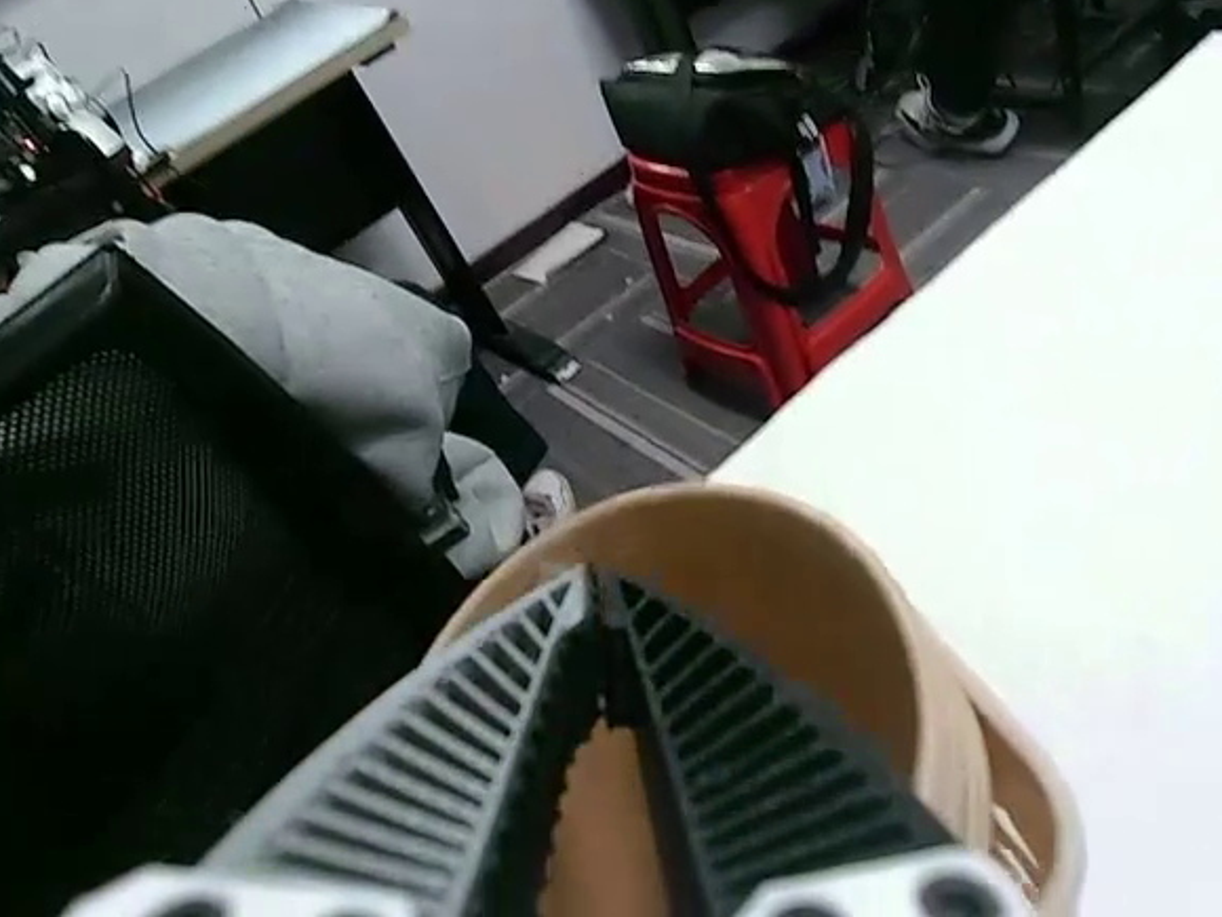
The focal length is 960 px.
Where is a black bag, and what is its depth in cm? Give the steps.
Location: (715, 114)
Edge pixels: (705, 202), (827, 89)
Apparent size = sqrt((827 - 705)**2 + (202 - 89)**2) = 166 px
Real size ~ 22.5 cm
Distance from the camera = focal length * real size / apparent size = 960 * 22.5 / 166 = 130.1 cm
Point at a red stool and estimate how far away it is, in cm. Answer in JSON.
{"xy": [789, 348], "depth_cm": 136.8}
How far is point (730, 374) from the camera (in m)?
1.526
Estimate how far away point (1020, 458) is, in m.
0.353
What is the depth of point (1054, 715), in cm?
28.6
